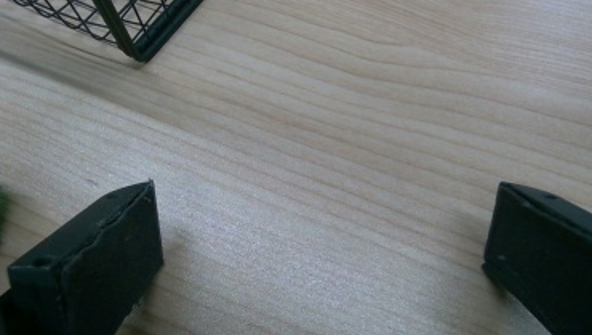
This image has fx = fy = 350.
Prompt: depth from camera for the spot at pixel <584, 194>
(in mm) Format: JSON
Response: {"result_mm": 106}

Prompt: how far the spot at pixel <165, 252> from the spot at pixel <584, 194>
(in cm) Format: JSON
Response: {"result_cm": 12.7}

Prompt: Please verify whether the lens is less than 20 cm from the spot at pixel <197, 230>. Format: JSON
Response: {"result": true}

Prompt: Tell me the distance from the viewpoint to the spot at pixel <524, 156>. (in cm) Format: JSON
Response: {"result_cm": 11.3}

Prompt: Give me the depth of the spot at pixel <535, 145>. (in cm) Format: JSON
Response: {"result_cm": 11.5}

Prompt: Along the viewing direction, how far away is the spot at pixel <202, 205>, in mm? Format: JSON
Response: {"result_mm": 105}

